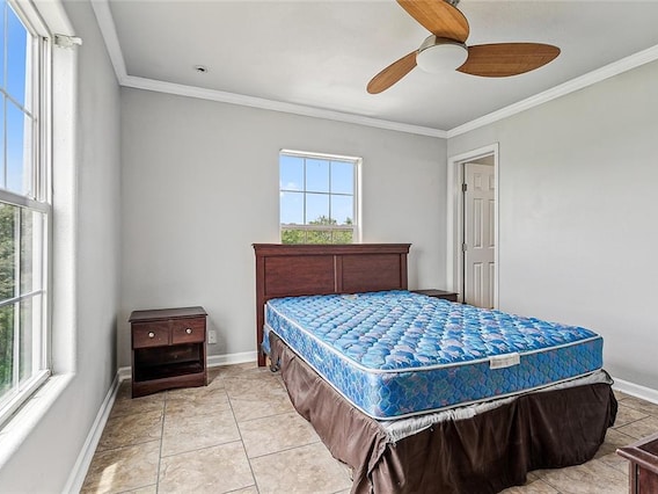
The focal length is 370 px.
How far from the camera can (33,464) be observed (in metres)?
1.29

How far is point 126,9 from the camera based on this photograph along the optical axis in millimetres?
2414

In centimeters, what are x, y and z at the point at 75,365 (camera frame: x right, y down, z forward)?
(-119, 56, 182)

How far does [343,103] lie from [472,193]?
210 centimetres

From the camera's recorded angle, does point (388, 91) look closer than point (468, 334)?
No

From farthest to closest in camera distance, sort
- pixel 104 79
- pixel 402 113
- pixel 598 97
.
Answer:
pixel 402 113 > pixel 598 97 > pixel 104 79

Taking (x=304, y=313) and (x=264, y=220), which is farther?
(x=264, y=220)

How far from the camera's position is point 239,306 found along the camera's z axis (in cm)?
372

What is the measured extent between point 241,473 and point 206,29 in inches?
109

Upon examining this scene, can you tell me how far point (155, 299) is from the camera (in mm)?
3454

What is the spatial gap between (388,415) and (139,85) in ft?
11.1

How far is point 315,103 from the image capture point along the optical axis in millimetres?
3892

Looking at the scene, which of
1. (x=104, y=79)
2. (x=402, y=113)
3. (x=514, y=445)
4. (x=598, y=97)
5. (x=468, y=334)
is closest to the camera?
(x=514, y=445)

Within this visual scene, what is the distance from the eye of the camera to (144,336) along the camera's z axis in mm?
2976

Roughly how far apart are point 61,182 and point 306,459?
1.85m

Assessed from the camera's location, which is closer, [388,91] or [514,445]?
[514,445]

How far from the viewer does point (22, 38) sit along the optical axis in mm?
1556

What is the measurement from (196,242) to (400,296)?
2.04 metres

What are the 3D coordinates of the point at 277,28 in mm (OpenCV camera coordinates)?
(-346, -1480, 2558)

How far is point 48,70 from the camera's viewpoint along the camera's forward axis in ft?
5.70

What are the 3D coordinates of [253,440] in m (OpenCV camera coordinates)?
(-0.45, 1.16, 2.27)

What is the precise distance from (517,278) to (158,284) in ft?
11.7

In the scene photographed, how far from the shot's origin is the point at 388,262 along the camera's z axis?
4.28m
